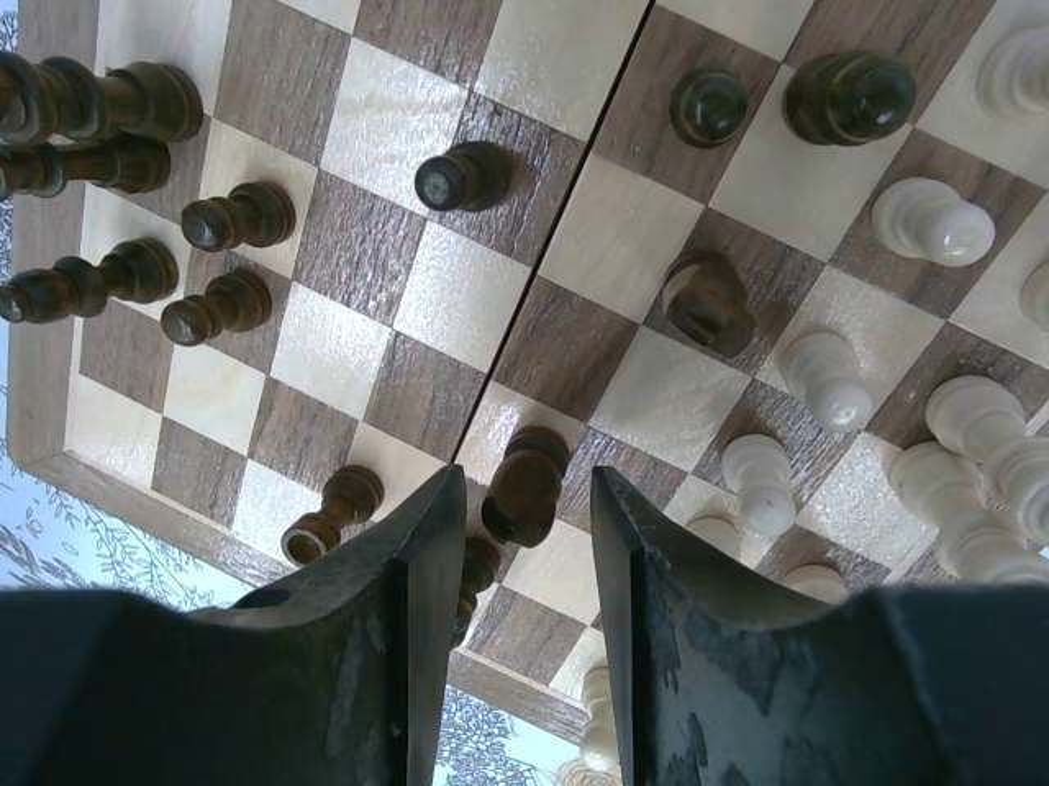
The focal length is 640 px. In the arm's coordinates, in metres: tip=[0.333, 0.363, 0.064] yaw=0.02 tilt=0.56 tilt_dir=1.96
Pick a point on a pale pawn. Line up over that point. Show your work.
Pale pawn: at (920, 216)
Going straight down, the gripper lands at: (523, 483)
Gap right in the image ≈ 0.075 m
Gap up in the image ≈ 0.060 m
Image right, in the arm's axes = (cos(yaw), sin(yaw)) = (cos(0.02), sin(0.02)) = (1.000, 0.020)
Image up, in the arm's axes = (-sin(yaw), cos(yaw)) = (-0.020, 1.000)
Move = gap right × image right + gap up × image up = 0.075 × (1.000, 0.020) + 0.060 × (-0.020, 1.000) = (0.074, 0.061) m
New position = tip + move = (0.333, 0.363) + (0.074, 0.061) = (0.407, 0.424) m
Length of the move = √(0.074² + 0.061²) = 0.096 m
Lined up to begin with (within 0.02 m)? 0.096 ≥ 0.02, so no
